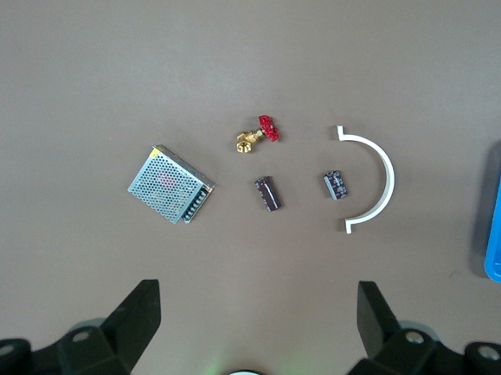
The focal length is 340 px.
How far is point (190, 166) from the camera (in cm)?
63.9
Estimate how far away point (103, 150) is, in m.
0.647
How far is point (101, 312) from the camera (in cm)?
70.6
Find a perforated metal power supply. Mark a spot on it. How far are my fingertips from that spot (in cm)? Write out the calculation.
Where the fingertips would meet: pixel (258, 299), depth ≈ 16.4 cm
Perforated metal power supply: pixel (168, 184), depth ≈ 61.5 cm
Ahead = object depth - fingertip depth = 61.5 - 16.4 = 45.1 cm
Right of the fingertips ≈ -19.4 cm
Down from the fingertips ≈ -4.1 cm
Straight-line distance = √(ahead² + right² + down²) = √(45.1² + (-19.4)² + (-4.1)²) = 49.3 cm
